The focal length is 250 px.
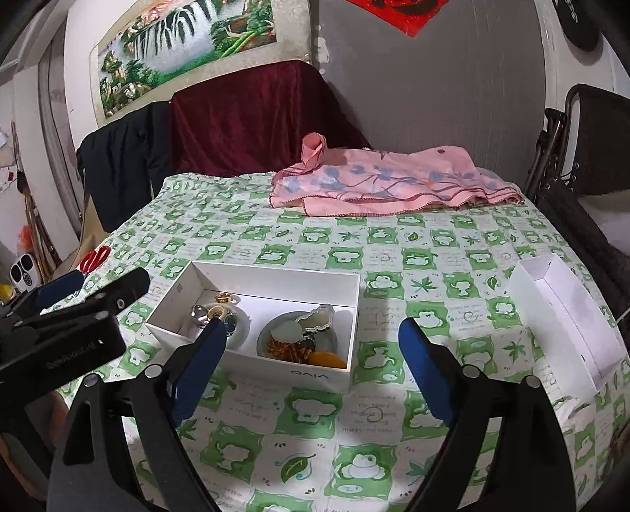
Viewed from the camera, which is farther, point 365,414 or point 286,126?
point 286,126

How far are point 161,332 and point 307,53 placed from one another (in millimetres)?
746

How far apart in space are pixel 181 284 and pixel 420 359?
0.773 feet

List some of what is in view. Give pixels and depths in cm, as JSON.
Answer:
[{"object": "crumpled pink floral cloth", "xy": [393, 183], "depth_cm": 42.4}, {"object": "counter", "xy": [393, 442], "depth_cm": 13.1}]

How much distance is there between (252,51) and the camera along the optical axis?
0.54 m

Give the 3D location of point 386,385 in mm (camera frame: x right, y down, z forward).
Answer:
(57, 103, 170)

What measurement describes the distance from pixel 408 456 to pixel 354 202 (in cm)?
35.3

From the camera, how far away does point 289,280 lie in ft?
0.77

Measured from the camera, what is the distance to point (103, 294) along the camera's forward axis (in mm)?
88

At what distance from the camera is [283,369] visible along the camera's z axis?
0.16 m

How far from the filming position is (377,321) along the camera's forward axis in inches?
8.81

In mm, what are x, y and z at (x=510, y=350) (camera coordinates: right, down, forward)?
(188, 90, 167)

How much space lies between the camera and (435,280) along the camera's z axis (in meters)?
0.26

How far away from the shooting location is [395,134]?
651 millimetres

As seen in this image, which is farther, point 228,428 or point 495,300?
point 495,300

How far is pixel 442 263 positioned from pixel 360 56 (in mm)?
643

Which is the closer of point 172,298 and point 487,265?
point 172,298

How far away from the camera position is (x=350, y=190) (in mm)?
429
